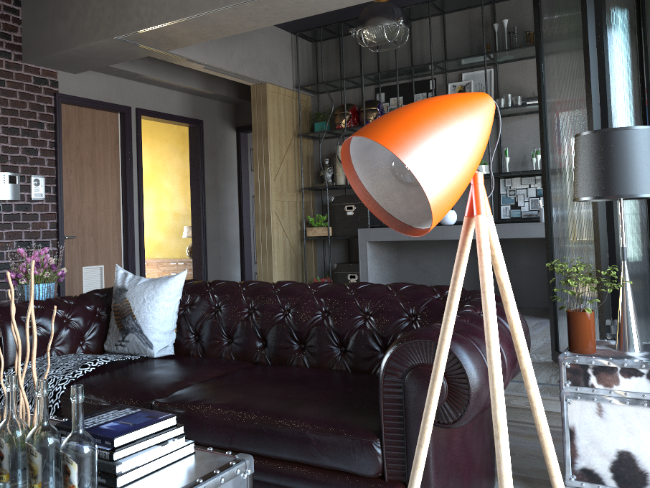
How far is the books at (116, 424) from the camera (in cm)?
183.4
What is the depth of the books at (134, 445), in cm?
183.3
